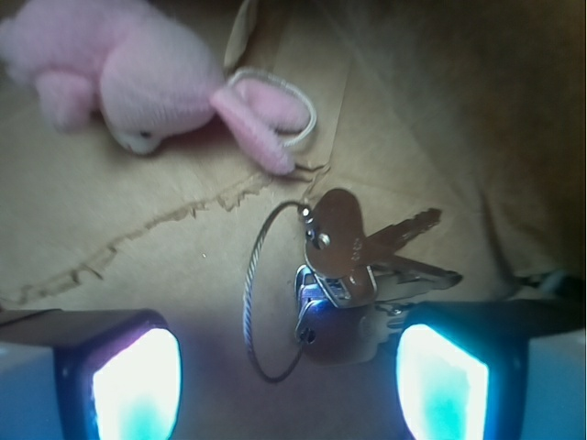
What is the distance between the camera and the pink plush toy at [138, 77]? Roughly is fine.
Approx. 7 cm.
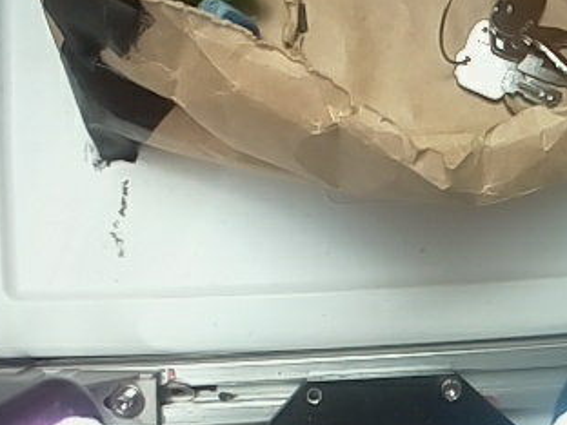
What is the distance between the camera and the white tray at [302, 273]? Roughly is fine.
Approx. 27 cm.
